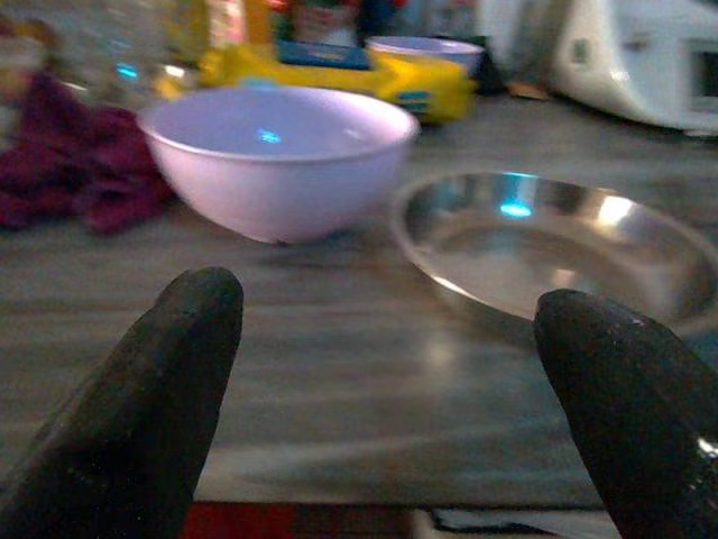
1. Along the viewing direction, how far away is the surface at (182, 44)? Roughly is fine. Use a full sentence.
The range from the camera to the surface at (182, 44) is 59cm.
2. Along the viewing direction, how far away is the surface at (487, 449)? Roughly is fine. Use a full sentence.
The range from the camera to the surface at (487, 449) is 15cm.
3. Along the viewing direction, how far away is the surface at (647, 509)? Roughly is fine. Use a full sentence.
The range from the camera to the surface at (647, 509) is 6cm.
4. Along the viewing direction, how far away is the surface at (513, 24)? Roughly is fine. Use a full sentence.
The range from the camera to the surface at (513, 24) is 63cm.
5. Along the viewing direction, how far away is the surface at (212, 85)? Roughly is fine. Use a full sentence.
The range from the camera to the surface at (212, 85) is 38cm.
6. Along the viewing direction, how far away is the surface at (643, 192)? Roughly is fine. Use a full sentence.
The range from the camera to the surface at (643, 192) is 35cm.
